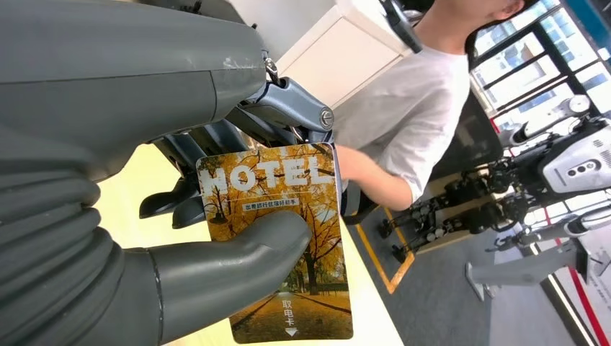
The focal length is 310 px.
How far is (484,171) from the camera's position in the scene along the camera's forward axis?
1663mm

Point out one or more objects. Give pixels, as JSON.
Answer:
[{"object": "key card", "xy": [326, 264]}]
